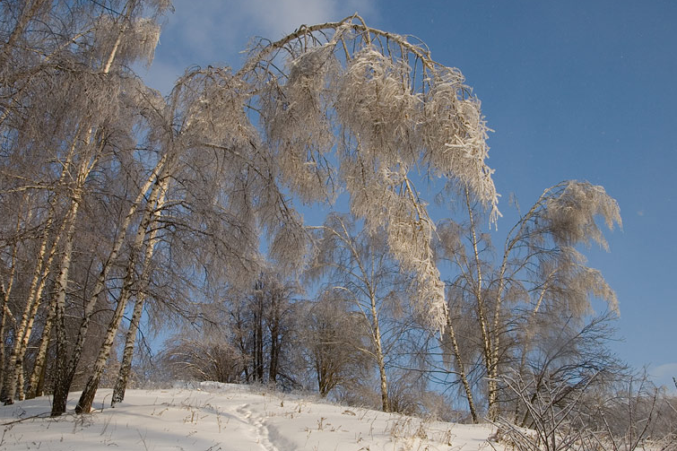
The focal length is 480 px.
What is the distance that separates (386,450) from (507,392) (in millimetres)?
6276

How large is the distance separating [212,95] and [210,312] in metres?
3.91

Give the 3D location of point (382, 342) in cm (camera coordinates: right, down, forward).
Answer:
(119, 318, 1288)

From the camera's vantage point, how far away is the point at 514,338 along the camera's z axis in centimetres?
1201

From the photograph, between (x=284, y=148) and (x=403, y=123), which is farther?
(x=284, y=148)

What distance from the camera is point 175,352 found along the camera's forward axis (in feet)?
65.5

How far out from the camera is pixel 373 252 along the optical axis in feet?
45.3

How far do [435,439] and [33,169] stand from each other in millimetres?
5474

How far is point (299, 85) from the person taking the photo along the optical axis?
234 inches

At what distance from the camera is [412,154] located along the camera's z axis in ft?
18.6

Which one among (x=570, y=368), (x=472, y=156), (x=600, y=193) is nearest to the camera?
(x=472, y=156)

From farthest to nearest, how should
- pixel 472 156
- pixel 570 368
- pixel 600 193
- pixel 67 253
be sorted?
pixel 600 193 → pixel 570 368 → pixel 67 253 → pixel 472 156

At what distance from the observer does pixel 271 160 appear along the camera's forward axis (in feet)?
21.5

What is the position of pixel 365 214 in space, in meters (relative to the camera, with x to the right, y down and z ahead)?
(0.36, -0.14, 6.39)

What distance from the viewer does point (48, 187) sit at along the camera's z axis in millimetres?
4444

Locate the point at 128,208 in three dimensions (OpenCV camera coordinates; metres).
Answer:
(-3.31, -0.27, 7.56)

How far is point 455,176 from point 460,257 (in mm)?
7568

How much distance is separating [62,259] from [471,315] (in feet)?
31.0

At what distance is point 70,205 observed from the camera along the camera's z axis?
579 centimetres

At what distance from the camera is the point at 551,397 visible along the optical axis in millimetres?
2602

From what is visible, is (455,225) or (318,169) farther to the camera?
(455,225)

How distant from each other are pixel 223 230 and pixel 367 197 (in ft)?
7.24
